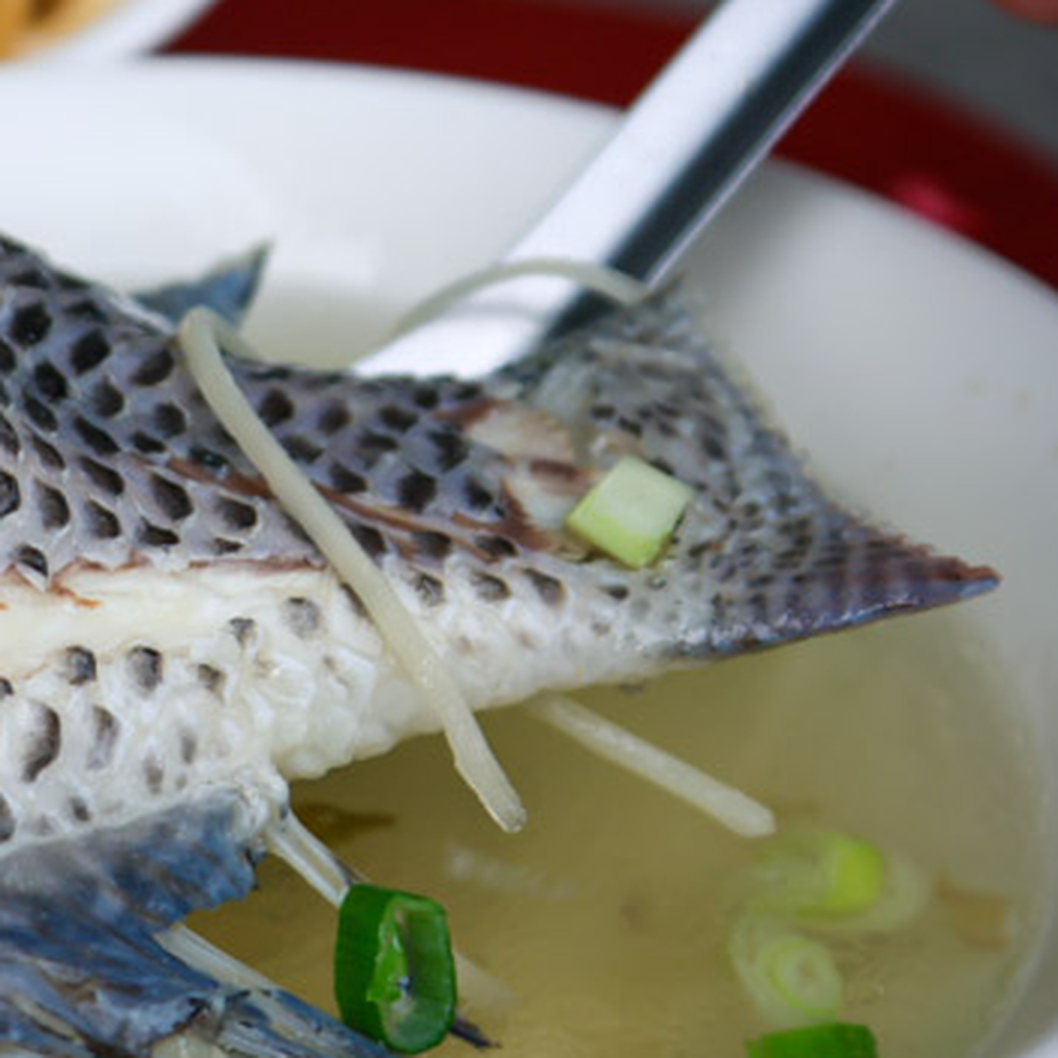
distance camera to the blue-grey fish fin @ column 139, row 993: 10 in
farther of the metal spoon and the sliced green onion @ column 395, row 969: The metal spoon
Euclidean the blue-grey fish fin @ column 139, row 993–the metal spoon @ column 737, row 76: 5 in
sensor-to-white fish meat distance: 11 in
